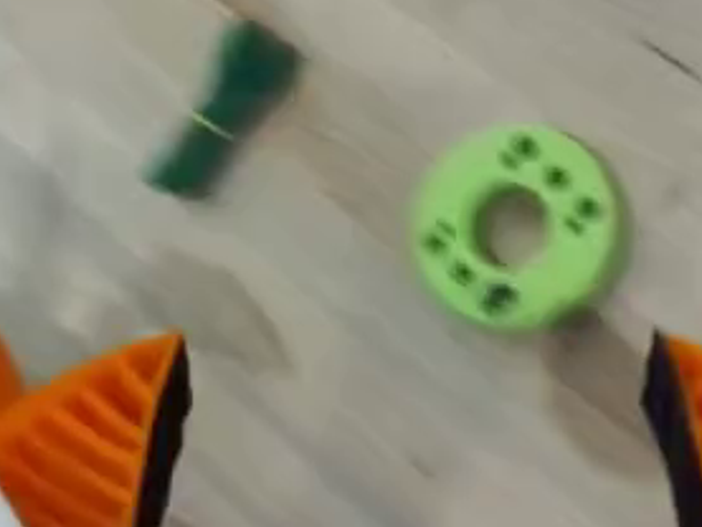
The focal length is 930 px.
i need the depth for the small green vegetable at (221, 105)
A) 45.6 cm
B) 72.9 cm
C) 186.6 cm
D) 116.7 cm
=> A
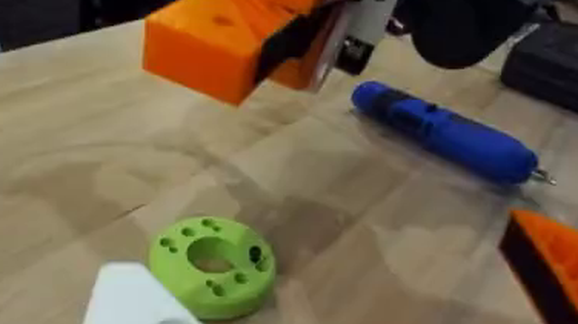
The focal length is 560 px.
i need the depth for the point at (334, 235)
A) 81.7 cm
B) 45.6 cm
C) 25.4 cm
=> B
